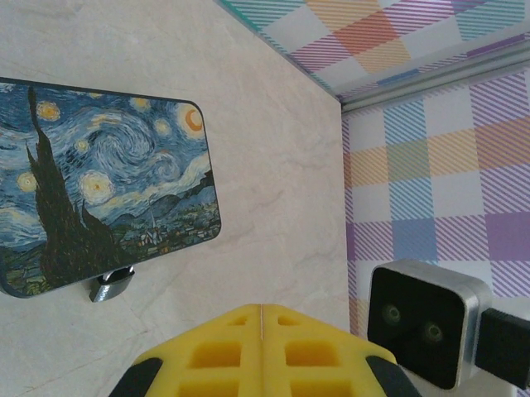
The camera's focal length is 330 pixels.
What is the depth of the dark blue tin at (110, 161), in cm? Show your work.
Actual size ≈ 12.9 cm
Edges: (110, 92), (110, 271)
Size in pixels = 271 - 92 = 179 px
Distance from the camera = focal length × actual size / size in pixels = 330 × 12.9 / 179 = 23.8 cm
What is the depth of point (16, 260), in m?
0.182
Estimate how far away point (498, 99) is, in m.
0.627
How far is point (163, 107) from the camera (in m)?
0.272
